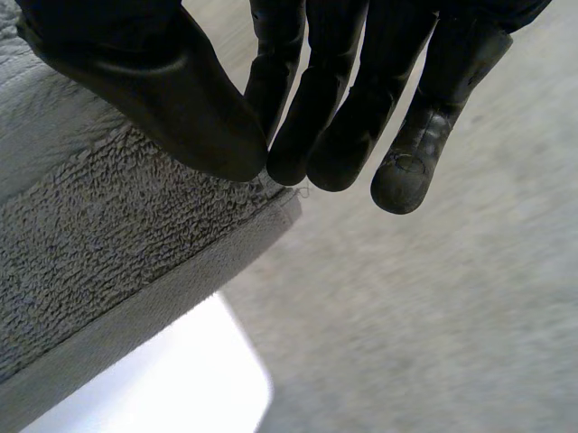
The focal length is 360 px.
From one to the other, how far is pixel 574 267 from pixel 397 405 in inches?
15.93

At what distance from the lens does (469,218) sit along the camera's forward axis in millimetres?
618

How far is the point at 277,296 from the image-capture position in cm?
73.4

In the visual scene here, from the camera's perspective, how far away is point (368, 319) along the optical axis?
0.689 meters

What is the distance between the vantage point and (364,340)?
69.7 centimetres

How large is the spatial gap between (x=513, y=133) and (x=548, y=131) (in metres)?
0.051

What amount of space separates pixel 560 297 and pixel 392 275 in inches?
10.87

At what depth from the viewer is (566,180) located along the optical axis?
574mm

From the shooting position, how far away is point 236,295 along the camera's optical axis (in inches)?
29.99

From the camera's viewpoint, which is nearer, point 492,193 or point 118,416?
point 118,416

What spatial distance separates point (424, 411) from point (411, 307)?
0.214 meters

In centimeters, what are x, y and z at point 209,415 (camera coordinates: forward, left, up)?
(56.5, 12.1, -32.3)

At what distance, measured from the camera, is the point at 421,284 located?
0.654 metres

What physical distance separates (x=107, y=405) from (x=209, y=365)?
20.5 cm

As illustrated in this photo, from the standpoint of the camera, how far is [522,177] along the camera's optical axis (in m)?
0.589

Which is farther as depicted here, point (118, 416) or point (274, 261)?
point (274, 261)

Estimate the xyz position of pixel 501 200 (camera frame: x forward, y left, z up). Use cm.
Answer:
(60.1, -36.8, 2.2)

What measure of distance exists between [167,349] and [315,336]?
0.982 ft

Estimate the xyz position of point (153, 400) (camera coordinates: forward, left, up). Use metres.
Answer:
(0.489, 0.184, -0.259)

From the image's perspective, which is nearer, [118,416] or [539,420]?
[118,416]

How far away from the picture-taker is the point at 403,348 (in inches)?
26.74
